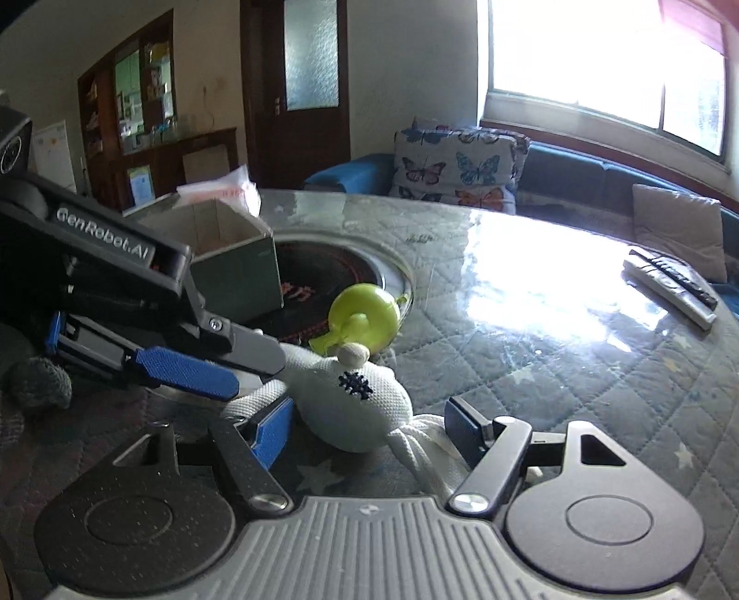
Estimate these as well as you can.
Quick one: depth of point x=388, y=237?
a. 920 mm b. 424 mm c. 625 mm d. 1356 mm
b
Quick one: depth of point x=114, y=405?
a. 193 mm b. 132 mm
a
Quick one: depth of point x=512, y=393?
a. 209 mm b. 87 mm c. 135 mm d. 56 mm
a
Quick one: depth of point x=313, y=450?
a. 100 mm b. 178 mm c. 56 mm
b
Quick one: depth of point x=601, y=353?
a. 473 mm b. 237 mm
b
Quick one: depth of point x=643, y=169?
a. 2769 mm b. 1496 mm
b
